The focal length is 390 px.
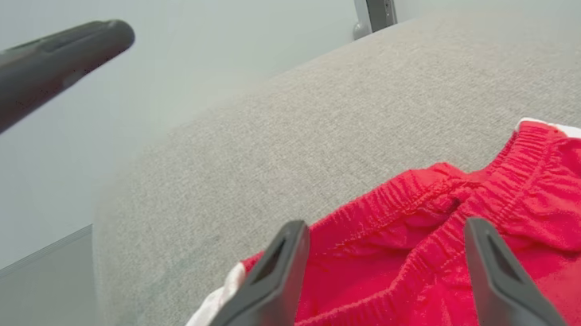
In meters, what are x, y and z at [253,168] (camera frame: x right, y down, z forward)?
(-0.027, 0.004, 0.312)

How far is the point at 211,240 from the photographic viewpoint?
0.875 feet

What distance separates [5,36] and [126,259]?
0.591 metres

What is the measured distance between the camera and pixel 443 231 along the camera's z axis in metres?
0.162

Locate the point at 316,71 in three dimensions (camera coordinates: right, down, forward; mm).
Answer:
(29, -98, 435)

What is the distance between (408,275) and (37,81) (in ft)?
0.495

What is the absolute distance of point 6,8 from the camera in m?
0.701

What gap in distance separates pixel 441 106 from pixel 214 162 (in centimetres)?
18.6

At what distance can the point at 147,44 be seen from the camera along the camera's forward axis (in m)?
0.780

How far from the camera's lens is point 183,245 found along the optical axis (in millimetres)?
277

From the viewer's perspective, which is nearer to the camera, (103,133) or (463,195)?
(463,195)

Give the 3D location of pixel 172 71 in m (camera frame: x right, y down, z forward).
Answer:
(-0.215, -0.170, 0.815)

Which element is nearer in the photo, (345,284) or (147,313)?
(345,284)

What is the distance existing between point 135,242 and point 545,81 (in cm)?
32.6

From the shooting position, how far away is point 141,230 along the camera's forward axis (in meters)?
0.312

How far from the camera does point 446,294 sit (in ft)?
0.504

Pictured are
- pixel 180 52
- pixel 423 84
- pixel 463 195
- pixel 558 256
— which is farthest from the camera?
pixel 180 52

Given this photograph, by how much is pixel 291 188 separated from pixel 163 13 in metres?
0.610

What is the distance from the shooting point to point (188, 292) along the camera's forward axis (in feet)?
0.794

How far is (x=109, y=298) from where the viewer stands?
0.921 feet

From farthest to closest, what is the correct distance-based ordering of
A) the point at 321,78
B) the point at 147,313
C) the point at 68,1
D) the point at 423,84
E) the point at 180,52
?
the point at 180,52
the point at 68,1
the point at 321,78
the point at 423,84
the point at 147,313

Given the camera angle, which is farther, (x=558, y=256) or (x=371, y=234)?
(x=371, y=234)

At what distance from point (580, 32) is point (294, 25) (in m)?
0.597
